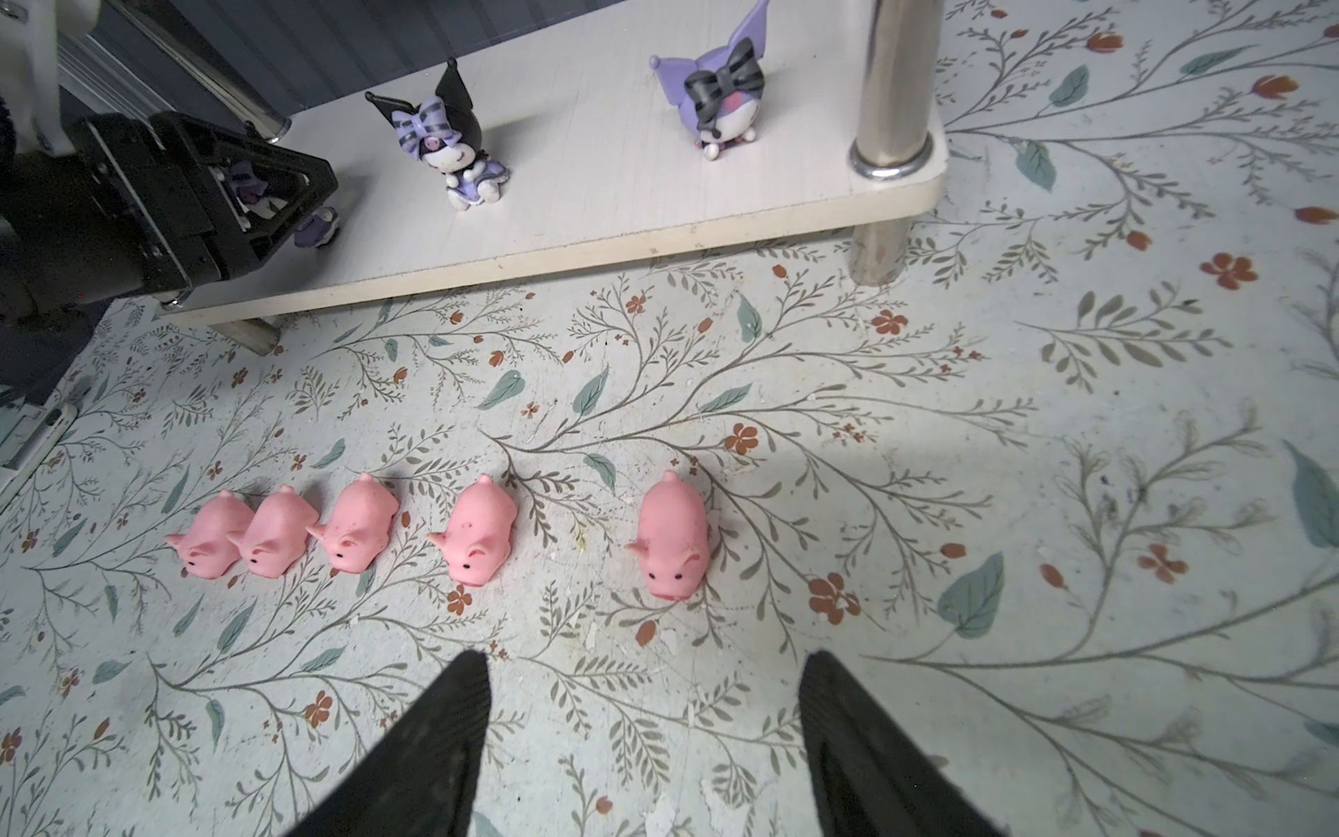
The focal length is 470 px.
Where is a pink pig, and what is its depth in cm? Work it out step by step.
Position in the image: (476, 538)
Opposite edges: (452, 512), (507, 557)
Size in the image = √((507 - 452)² + (557 - 512)²) = 71 px
True size ≈ 3.4 cm
Depth = focal length · true size / size in the image = 470 · 3.4 / 71 = 22.5 cm
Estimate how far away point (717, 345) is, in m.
0.26
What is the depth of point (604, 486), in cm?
24.3
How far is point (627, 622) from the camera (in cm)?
21.1
